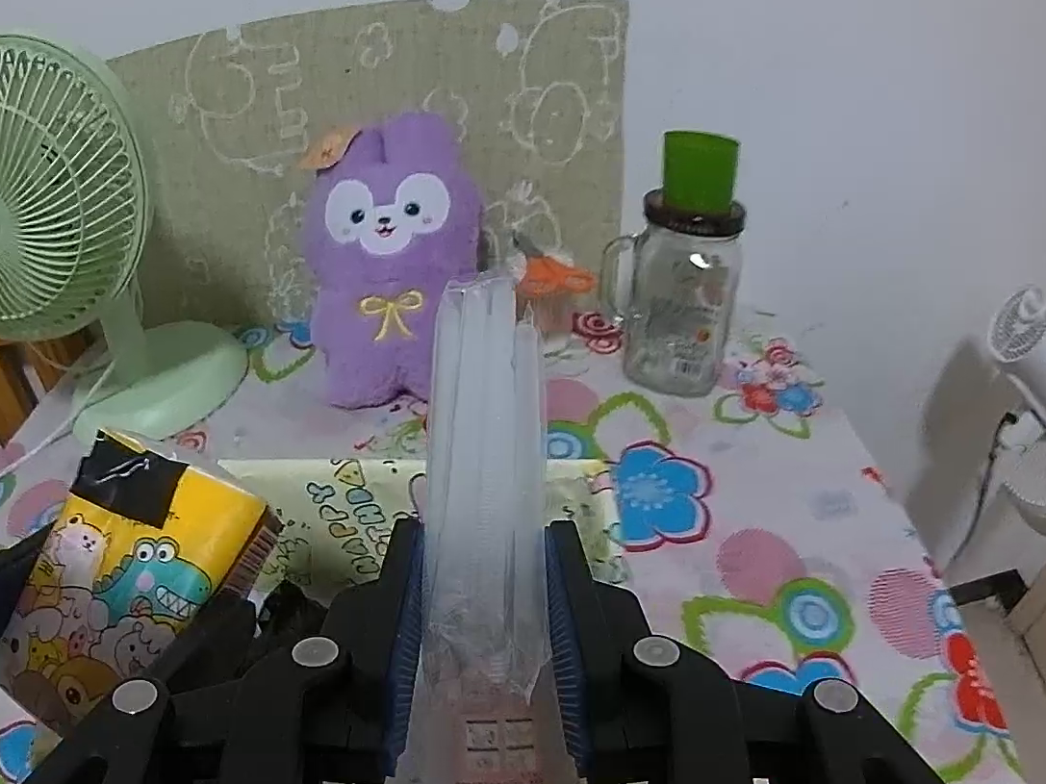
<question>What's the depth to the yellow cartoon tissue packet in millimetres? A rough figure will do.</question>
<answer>112 mm.</answer>
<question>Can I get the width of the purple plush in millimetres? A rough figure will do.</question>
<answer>123 mm.</answer>
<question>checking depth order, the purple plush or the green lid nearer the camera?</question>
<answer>The green lid.</answer>
